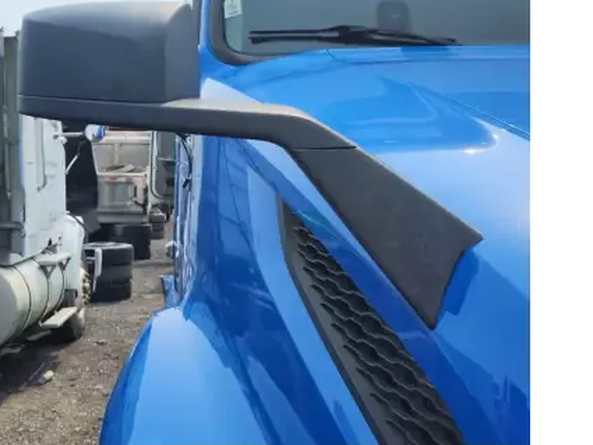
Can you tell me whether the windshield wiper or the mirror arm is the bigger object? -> The mirror arm.
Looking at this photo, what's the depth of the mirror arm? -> 2.11 m.
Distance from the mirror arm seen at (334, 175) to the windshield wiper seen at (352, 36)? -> 0.94 m.
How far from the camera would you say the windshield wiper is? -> 2.98 m.
